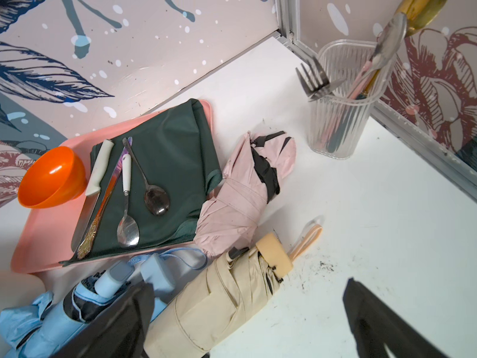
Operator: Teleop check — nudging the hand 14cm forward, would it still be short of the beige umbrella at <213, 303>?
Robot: no
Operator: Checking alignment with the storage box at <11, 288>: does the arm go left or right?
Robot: left
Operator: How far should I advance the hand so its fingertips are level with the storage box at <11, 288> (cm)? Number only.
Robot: 12
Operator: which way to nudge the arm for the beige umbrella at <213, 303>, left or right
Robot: left
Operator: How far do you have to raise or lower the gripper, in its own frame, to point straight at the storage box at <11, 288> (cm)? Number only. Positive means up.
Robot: -16
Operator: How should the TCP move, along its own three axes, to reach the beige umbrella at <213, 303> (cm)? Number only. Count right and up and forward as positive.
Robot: (-3, -11, 7)
